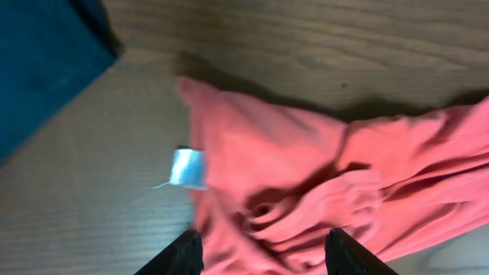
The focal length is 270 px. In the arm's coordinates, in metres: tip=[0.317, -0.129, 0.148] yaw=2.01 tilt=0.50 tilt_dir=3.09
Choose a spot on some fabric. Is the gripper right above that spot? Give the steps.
Fabric: pixel (57, 52)
Spot straight below the gripper: (223, 183)
Offset right in the picture ≈ -0.114 m
Offset up in the picture ≈ 0.094 m
Picture right, in the arm's axes = (cos(yaw), sin(yaw)) = (cos(2.01), sin(2.01)) = (-0.425, 0.905)
Picture up, in the arm's axes = (-sin(yaw), cos(yaw)) = (-0.905, -0.425)
Move = offset right × picture right + offset up × picture up = -0.114 × (-0.425, 0.905) + 0.094 × (-0.905, -0.425) = (-0.037, -0.143) m
Goal = tip + move = (0.317, -0.129) + (-0.037, -0.143) = (0.280, -0.272) m
Length of the move = √((-0.037)² + (-0.143)²) = 0.148 m
Lined up (within 0.02 m)? 0.148 ≥ 0.02, so no
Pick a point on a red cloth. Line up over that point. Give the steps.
Red cloth: pixel (402, 179)
Spot straight below the gripper: (223, 183)
Offset right in the picture ≈ 0.188 m
Offset up in the picture ≈ -0.001 m
Picture right, in the arm's axes = (cos(yaw), sin(yaw)) = (cos(2.01), sin(2.01)) = (-0.425, 0.905)
Picture up, in the arm's axes = (-sin(yaw), cos(yaw)) = (-0.905, -0.425)
Move = offset right × picture right + offset up × picture up = 0.188 × (-0.425, 0.905) + (-0.001) × (-0.905, -0.425) = (-0.079, 0.171) m
Goal = tip + move = (0.317, -0.129) + (-0.079, 0.171) = (0.238, 0.042) m
Length of the move = √((-0.079)² + 0.171²) = 0.188 m
Lined up before moving (within 0.02 m)? 0.188 ≥ 0.02, so no
